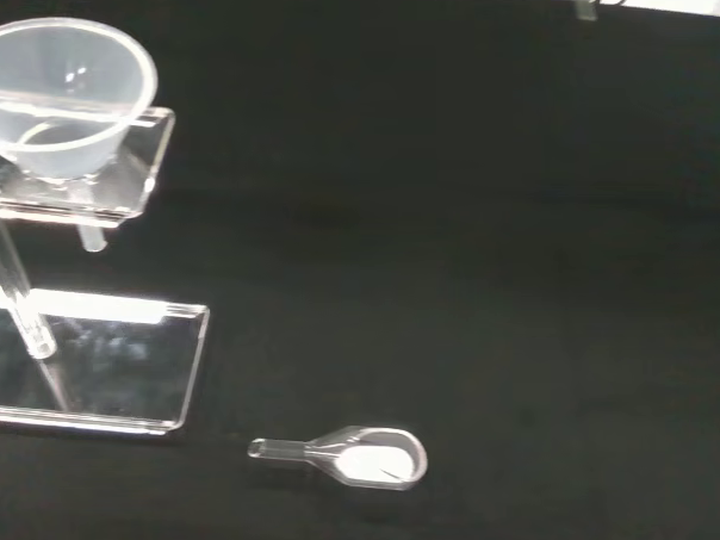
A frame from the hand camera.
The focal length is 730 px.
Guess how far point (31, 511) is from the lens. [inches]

Roughly 16.5 inches.

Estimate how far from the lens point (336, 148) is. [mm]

It's about 643 millimetres away.

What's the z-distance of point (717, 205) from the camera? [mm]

I'd say 637 millimetres.

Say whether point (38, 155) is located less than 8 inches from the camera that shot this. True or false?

False

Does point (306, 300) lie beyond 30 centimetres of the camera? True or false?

True

